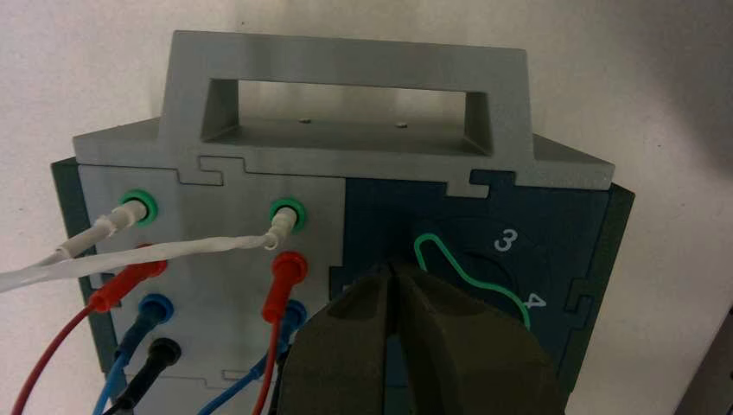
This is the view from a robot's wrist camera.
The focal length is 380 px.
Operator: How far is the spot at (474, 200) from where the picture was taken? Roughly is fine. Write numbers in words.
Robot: one hundred forty millimetres
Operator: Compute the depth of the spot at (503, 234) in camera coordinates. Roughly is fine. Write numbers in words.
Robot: one hundred forty-four millimetres
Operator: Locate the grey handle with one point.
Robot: (347, 62)
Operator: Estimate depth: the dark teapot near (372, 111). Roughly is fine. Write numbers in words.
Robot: dark teapot not found
